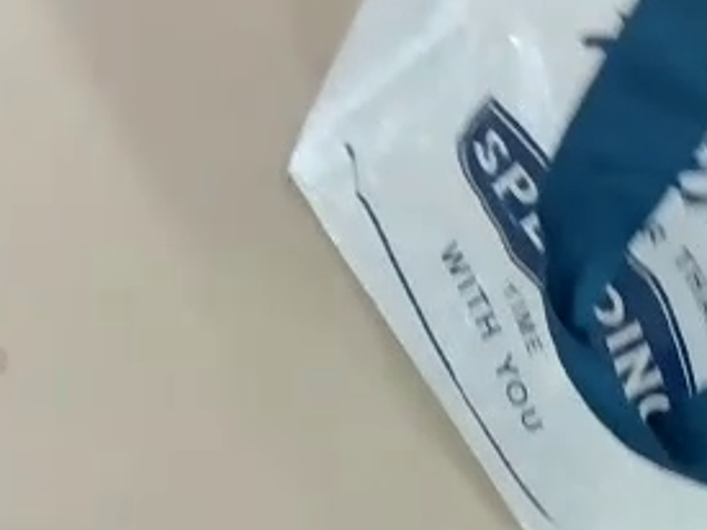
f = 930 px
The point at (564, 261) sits 30.3 centimeters from the camera.
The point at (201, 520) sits 40.0 centimeters from the camera.
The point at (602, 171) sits 28.2 centimeters from the camera.
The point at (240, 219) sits 44.5 centimeters from the camera.
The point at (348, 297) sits 44.2 centimeters from the camera.
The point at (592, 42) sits 27.3 centimeters from the camera.
